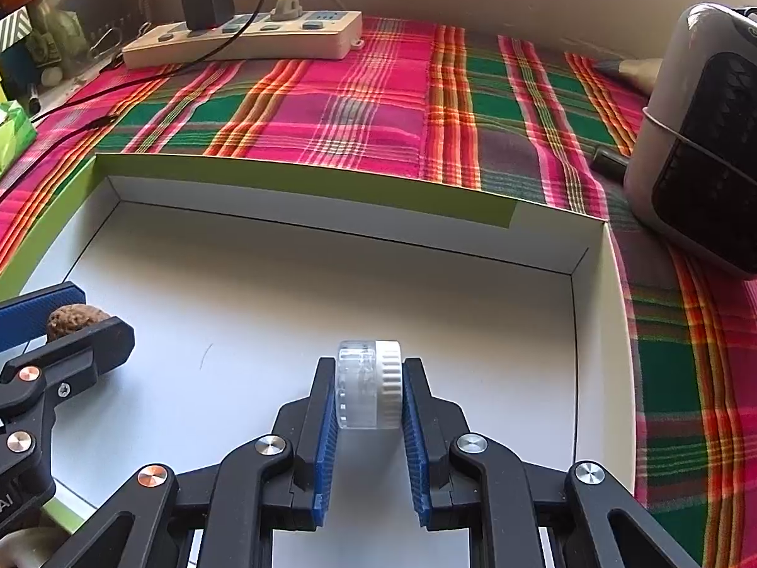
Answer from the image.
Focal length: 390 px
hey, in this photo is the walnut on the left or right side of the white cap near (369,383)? Left
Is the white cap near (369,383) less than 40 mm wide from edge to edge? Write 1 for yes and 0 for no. 1
